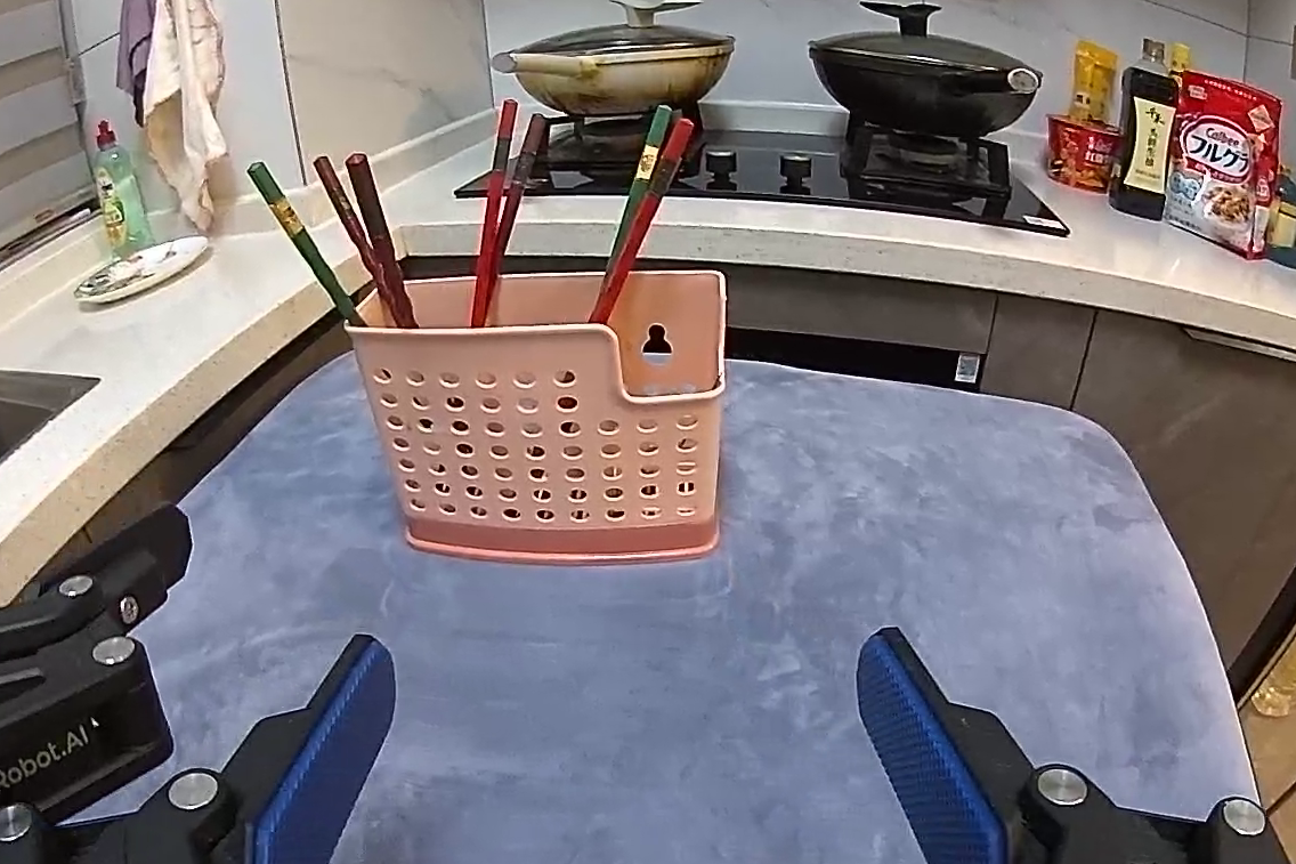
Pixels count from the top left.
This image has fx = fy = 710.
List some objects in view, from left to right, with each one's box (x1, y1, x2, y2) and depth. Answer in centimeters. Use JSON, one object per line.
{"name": "green dish soap bottle", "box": [91, 120, 154, 258], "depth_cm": 80.4}
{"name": "pink plastic basket", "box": [351, 270, 726, 564], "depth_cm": 34.8}
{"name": "black wok with lid", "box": [492, 0, 734, 116], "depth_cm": 78.6}
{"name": "black gas stove", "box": [526, 119, 1069, 236], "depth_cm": 84.8}
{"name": "black wok with lid", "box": [810, 1, 1043, 139], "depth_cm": 69.7}
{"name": "dark sauce bottle", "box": [1109, 40, 1178, 220], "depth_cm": 68.3}

